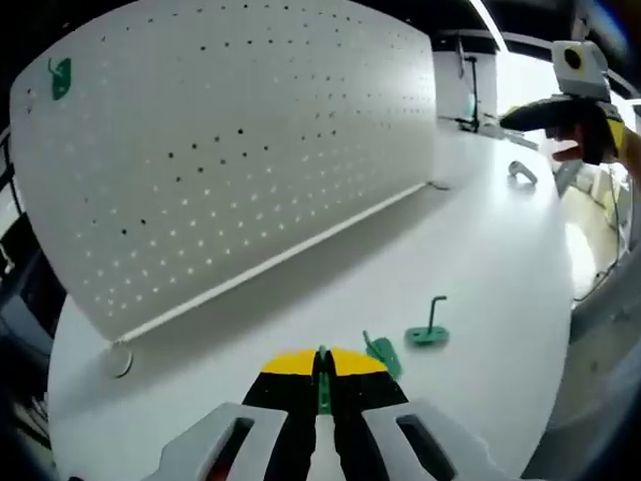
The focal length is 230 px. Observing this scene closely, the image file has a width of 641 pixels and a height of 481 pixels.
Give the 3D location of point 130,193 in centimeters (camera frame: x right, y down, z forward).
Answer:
(-18.4, -4.6, 16.0)

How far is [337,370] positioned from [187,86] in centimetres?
25.2

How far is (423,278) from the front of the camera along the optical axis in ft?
0.838

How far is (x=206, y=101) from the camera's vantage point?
0.569 ft

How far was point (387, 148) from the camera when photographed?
0.364 m

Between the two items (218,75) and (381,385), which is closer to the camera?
(381,385)

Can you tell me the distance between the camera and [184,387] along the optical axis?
159 millimetres

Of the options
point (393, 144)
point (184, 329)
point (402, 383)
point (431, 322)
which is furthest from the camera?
point (393, 144)

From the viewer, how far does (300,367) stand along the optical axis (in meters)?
0.082

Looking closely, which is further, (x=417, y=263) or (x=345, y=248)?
(x=345, y=248)

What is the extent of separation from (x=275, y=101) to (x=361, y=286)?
235 mm

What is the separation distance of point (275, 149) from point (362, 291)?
0.191 metres

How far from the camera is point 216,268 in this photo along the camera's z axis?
256 millimetres

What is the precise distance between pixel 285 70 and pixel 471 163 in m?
0.730

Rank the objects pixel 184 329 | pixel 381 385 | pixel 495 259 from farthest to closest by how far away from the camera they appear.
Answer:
pixel 495 259
pixel 184 329
pixel 381 385

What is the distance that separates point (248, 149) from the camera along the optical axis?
22.6 centimetres

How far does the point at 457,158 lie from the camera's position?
703mm

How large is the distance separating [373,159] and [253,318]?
296mm

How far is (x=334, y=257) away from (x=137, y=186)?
0.256m

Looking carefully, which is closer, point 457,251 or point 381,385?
point 381,385

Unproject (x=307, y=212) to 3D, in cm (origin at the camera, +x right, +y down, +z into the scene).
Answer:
(-1.8, -3.9, 31.3)

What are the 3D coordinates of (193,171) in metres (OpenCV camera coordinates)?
(-0.128, -0.070, 0.197)

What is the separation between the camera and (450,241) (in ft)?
1.017
